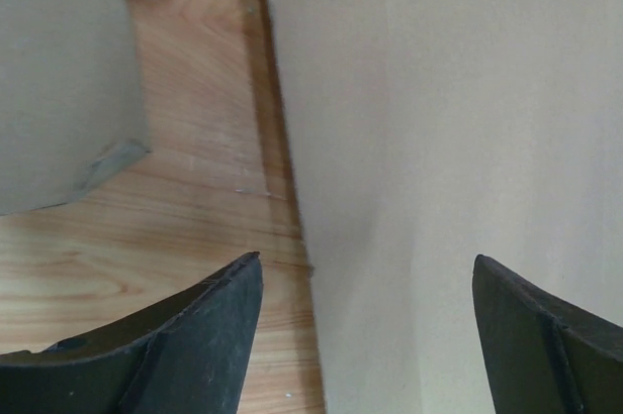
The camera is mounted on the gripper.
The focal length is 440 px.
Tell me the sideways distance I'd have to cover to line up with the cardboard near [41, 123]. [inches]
3.5 inches left.

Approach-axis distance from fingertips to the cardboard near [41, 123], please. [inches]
~0.5 inches.

